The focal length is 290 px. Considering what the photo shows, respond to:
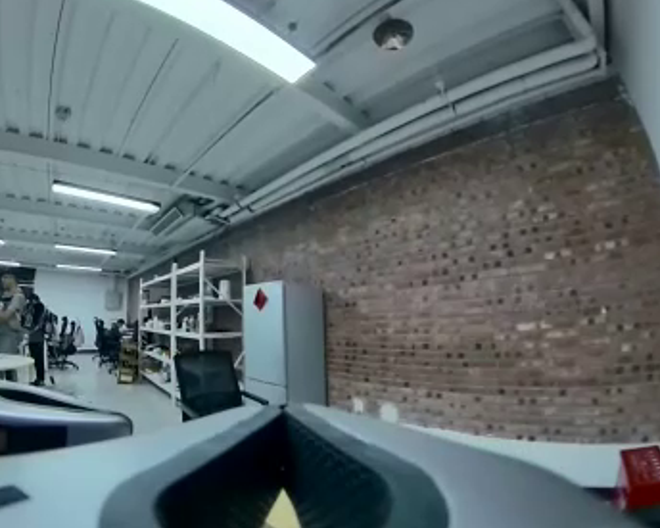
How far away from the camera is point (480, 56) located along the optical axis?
169.0 cm

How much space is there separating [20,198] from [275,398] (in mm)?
4374

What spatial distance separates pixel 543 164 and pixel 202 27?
209.1 cm

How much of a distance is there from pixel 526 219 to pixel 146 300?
5434mm

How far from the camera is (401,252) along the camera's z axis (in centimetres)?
224.9

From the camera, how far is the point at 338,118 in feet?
6.79

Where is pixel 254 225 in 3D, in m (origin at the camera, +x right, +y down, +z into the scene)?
(-0.939, -0.481, 3.503)

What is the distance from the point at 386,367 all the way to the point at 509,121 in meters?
2.01

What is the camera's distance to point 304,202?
2985 mm

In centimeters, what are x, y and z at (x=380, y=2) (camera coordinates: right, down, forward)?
(33.0, -144.0, 129.5)

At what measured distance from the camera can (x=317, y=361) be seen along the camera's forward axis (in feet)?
8.09

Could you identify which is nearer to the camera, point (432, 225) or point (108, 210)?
point (432, 225)

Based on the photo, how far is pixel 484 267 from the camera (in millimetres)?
1860

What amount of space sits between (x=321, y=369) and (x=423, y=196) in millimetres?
1677

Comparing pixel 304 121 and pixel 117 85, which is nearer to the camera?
pixel 117 85

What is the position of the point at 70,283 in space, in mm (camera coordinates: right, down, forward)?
(-4798, 379, 4118)

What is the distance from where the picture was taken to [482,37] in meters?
1.53

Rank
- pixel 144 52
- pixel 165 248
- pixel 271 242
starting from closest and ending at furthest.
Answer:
pixel 144 52, pixel 271 242, pixel 165 248

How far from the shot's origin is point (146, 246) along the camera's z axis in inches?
181.18

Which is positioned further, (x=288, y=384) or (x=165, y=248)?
(x=165, y=248)

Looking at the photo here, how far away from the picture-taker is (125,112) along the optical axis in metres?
1.81

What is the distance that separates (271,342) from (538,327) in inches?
73.34

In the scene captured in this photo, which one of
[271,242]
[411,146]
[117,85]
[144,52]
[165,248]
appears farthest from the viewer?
[165,248]
